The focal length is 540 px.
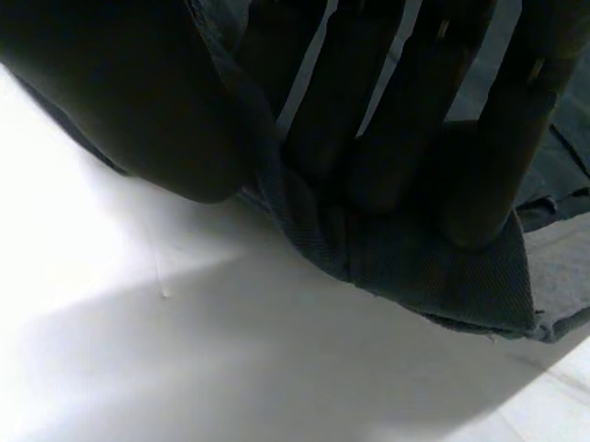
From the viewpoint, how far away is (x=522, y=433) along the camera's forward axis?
0.546ft

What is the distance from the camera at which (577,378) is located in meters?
0.19

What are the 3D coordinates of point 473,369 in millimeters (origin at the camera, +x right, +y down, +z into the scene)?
(60, 50, 177)

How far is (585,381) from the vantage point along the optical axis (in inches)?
7.52

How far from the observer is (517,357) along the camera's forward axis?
188mm

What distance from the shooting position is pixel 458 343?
0.18 metres

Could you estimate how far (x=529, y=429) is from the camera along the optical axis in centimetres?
16.8

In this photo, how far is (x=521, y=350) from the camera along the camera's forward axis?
19.0cm

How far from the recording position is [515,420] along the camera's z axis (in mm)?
169

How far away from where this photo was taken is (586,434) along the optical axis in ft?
0.57
